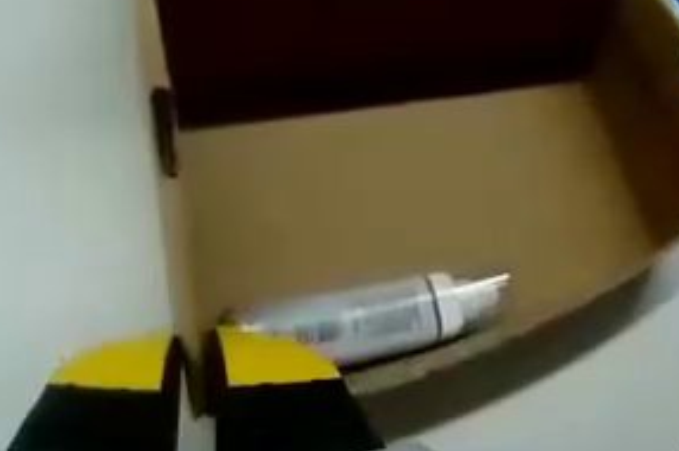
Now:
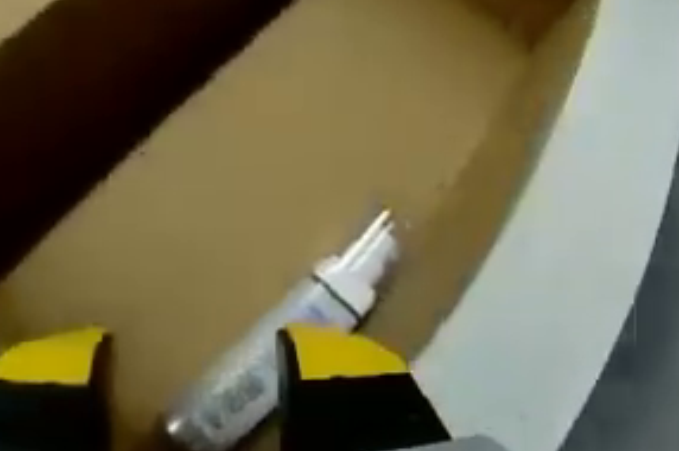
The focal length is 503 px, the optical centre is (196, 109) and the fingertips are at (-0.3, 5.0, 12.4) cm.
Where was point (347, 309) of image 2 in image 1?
[437, 327]
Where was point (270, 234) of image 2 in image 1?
[405, 237]
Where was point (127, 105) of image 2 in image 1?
[346, 74]
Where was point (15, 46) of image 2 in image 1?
out of view
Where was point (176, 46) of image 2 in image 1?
[407, 56]
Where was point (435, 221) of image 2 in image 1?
[534, 310]
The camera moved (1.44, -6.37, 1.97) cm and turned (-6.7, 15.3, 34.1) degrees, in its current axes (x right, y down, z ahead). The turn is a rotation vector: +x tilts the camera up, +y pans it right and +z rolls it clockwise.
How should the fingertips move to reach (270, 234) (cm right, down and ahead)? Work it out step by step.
In image 1: (405, 237)
Lens distortion: noticeable, but triangulation still works here
Corrected for the turn = (405, 237) rotated by (6.7, -15.3, -34.1) degrees = (281, 82)
Shift in y = 82 - 234 = -152 px
Pixels from centre = 82 - 109 = -27 px
Depth = (focal length * move down - pixels from centre * move ahead) / shift = (503 * (-6.37) - (-27) * 1.97) / (-152) = (-3204.11 - (-53.19)) / (-152) = -3150.92 / (-152) = 20.7 cm
Right of the camera ~ 3.1 cm
Down from the camera ~ 5.3 cm
Offset = (right, down, depth) - fingertips = (3.1, 5.3, 20.7) - (-0.3, 5.0, 12.4) = (3.4, 0.3, 8.3) cm
Between the fingers? no
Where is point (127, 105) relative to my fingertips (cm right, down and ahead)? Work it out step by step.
In image 1: (346, 74)
Lens distortion: small
Corrected for the turn = (346, 74) rotated by (6.7, -15.3, -34.1) degrees = (155, -20)
Shift in y = -20 - 105 = -125 px
Pixels from centre = -20 - 109 = -129 px
Depth = (focal length * move down - pixels from centre * move ahead) / shift = (503 * (-6.37) - (-129) * 1.97) / (-125) = (-3204.11 - (-254.13)) / (-125) = -2949.98 / (-125) = 23.6 cm
Right of the camera = (x - centre x) * depth / focal length = (127 - 196) * 23.6 / 503 = -3.2 cm
Down from the camera = (y - centre y) * depth / focal length = (105 - 109) * 23.6 / 503 = -0.2 cm
Offset = (right, down, depth) - fingertips = (-3.2, -0.2, 23.6) - (-0.3, 5.0, 12.4) = (-2.9, -5.2, 11.2) cm
Between the fingers? no
